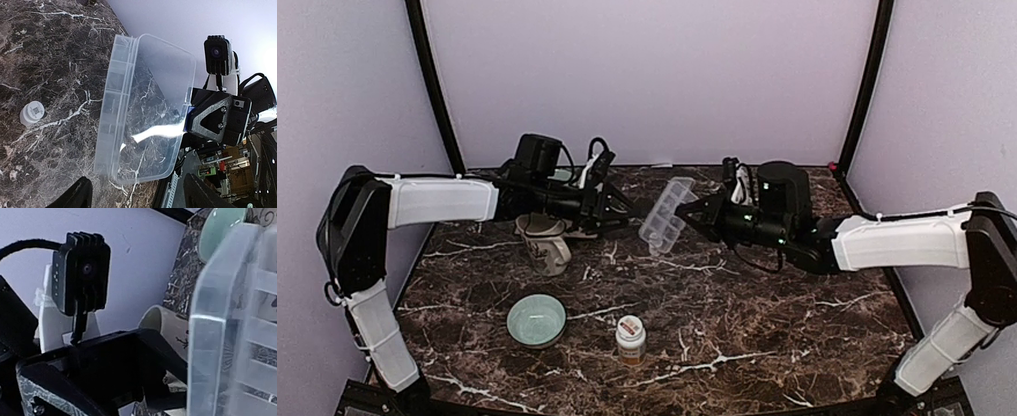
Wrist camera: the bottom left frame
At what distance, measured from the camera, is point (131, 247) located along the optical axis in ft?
2.579

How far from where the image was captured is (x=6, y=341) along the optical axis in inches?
10.02

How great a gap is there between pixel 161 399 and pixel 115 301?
53.7cm

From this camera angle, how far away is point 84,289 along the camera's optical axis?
0.681 ft

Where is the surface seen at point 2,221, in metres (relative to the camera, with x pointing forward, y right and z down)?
(0.687, -0.332, -0.215)

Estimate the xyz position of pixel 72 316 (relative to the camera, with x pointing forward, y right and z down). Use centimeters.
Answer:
(22.6, -4.9, 0.3)

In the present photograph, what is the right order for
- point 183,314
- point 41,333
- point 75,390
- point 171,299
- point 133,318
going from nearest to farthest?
point 75,390, point 41,333, point 183,314, point 171,299, point 133,318

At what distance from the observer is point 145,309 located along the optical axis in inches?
30.97

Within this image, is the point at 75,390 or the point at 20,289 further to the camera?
the point at 20,289

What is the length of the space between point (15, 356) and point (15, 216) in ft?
1.798

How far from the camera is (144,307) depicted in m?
0.786

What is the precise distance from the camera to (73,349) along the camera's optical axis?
22.0 centimetres

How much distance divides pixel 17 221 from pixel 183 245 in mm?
410

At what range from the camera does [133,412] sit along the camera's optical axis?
69.4cm

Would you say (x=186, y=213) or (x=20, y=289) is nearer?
(x=20, y=289)

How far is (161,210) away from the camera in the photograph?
31.55 inches

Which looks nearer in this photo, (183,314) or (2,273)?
(183,314)

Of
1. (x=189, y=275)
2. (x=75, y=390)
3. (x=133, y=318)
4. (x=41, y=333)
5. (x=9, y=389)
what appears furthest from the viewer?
(x=133, y=318)

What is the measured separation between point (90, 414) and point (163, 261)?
2.240 feet

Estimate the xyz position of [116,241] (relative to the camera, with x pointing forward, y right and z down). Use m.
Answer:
(0.775, -0.059, -0.177)

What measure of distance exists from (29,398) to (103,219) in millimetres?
651

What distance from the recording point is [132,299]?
777mm

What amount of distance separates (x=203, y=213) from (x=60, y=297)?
0.585 m
